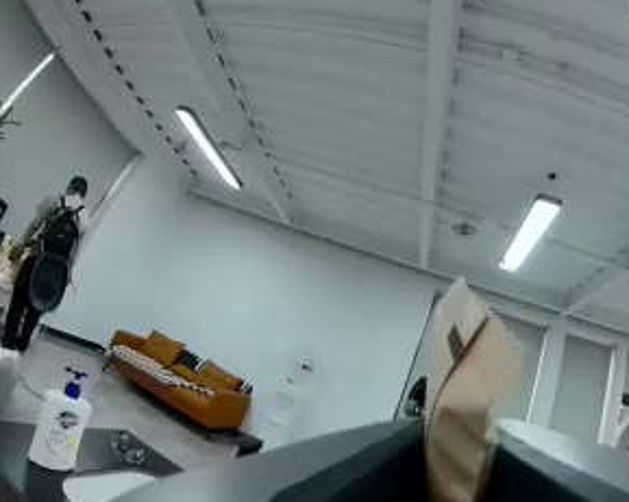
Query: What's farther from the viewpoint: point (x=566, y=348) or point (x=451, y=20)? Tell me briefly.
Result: Looks like point (x=566, y=348).
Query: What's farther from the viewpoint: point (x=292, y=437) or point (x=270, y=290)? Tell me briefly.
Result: Looks like point (x=270, y=290).
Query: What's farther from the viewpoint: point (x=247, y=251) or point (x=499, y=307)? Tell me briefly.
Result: Looks like point (x=247, y=251).
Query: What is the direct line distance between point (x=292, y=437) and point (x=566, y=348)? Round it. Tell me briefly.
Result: Looks like 3.5 m.
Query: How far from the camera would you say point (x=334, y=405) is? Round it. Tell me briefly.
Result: Maybe 3.6 m.
